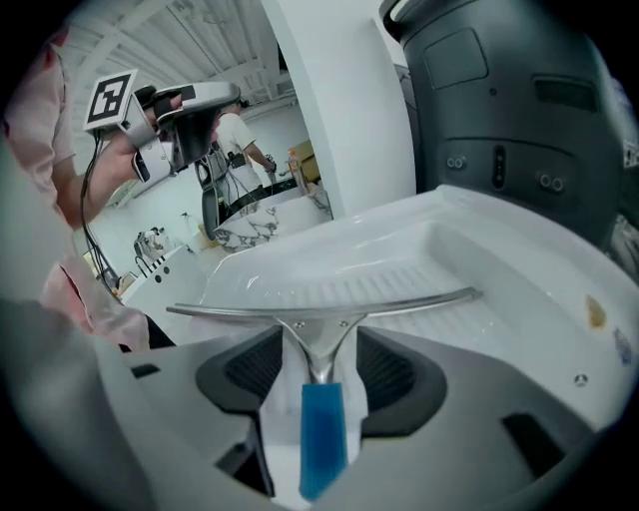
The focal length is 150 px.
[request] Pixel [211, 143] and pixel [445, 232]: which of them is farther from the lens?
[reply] Farther: pixel [445, 232]
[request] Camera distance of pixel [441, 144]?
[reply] Its depth is about 0.276 m.
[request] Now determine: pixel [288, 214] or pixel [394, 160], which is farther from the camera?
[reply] Pixel [288, 214], it's more distant.
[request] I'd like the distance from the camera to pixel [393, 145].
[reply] Estimated at 0.311 m.
